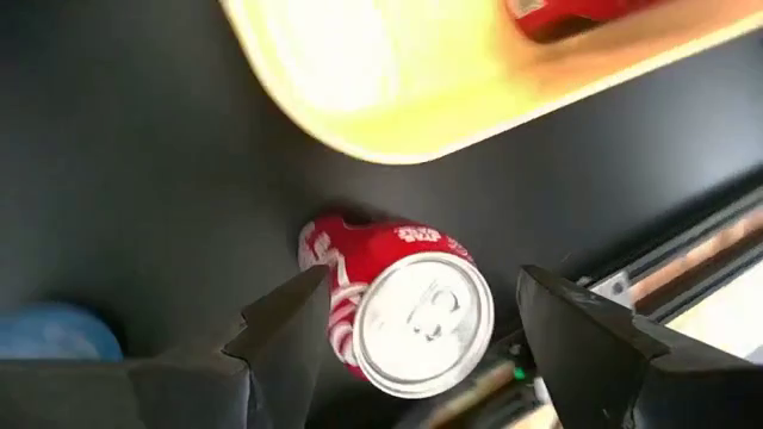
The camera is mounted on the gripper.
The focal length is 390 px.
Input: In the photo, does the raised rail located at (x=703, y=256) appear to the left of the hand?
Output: No.
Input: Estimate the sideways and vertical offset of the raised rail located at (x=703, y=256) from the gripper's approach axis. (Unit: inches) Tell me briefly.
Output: It's 11.2 inches right and 4.1 inches down.
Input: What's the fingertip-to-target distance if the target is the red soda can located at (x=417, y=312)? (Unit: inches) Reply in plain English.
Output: Straight-line range from the fingertips to the red soda can located at (x=417, y=312): 1.9 inches.
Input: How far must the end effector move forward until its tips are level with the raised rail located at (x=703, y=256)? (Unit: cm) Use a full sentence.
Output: Depth-wise, along the approach, the raised rail located at (x=703, y=256) lies in front of the fingers by 22.6 centimetres.
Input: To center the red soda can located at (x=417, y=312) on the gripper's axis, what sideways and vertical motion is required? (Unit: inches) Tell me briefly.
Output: Go 0.1 inches right and 1.3 inches down.
